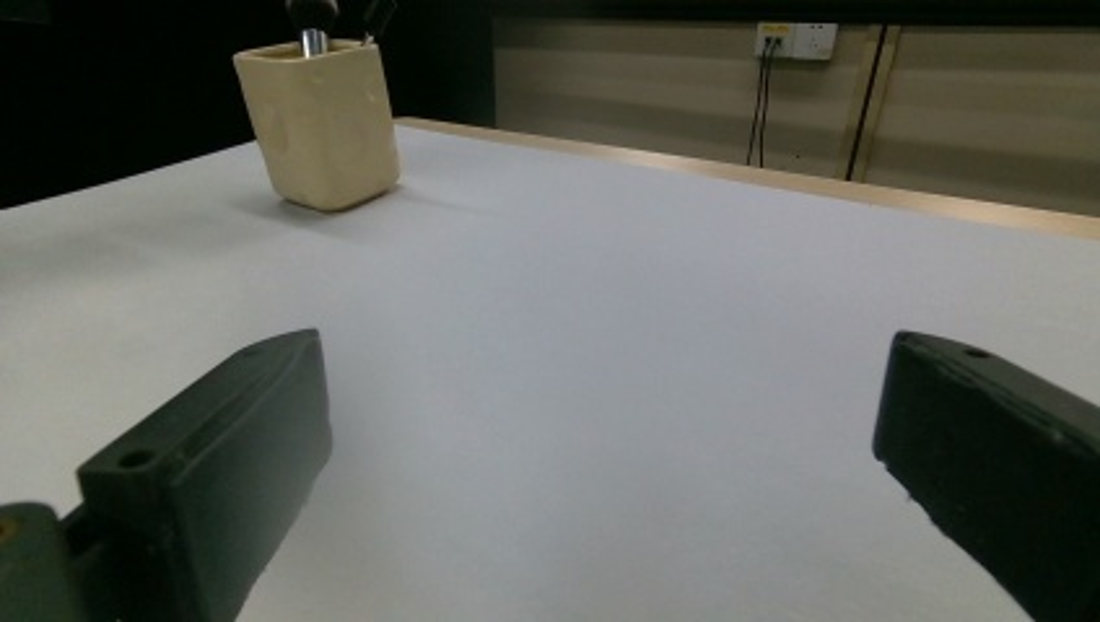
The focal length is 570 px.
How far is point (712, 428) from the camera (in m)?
0.216
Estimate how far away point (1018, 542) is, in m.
0.069
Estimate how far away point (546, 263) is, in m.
0.337
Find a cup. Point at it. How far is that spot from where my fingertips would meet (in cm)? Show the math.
Where the fingertips would meet: pixel (593, 343), depth ≈ 11.2 cm
Cup: pixel (317, 97), depth ≈ 37.7 cm
Forward = object depth - fingertip depth = 37.7 - 11.2 = 26.5 cm
Right of the fingertips ≈ -16.4 cm
Down from the fingertips ≈ -15.0 cm
Distance = √(forward² + right² + down²) = √(26.5² + (-16.4)² + (-15.0)²) = 34.6 cm
